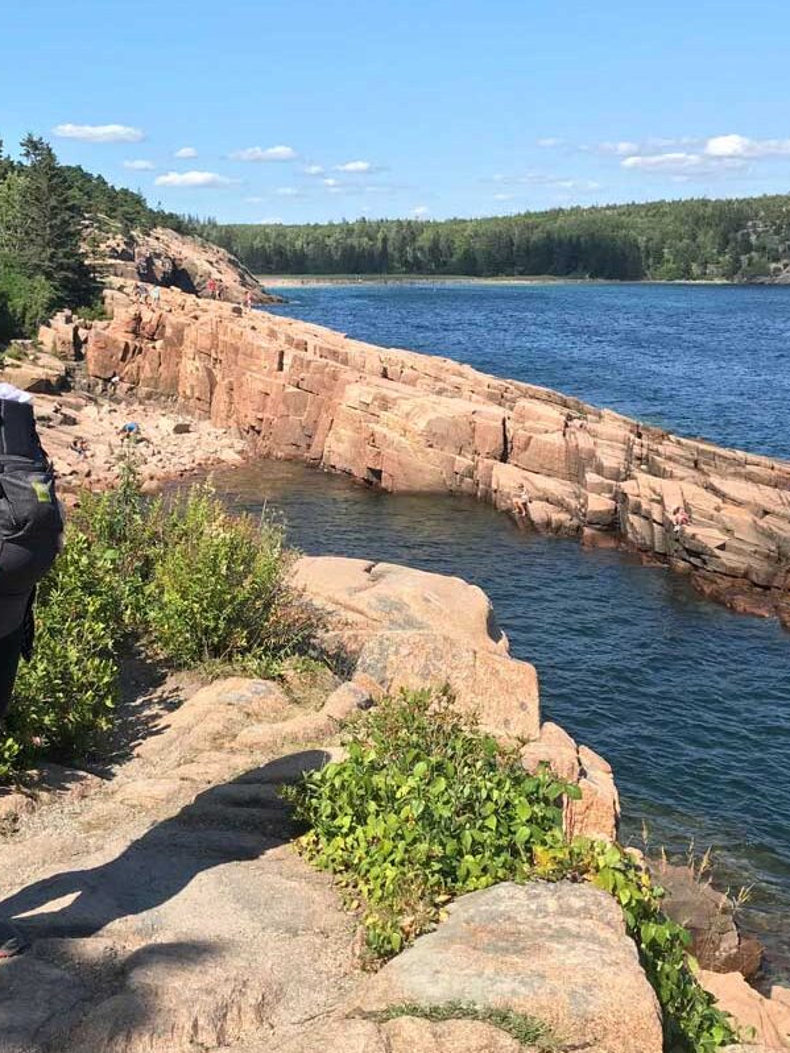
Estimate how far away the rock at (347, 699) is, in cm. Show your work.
Edge pixels: (321, 714), (369, 689)
Physical size: about 36.3 cm
Size in pixels = sqrt((369 - 321)^2 + (714 - 689)^2) = 54 px
Focal length: about 980 px
Distance from the camera = focal length * physical size / size in pixels = 980 * 36.3 / 54 = 658.8 cm
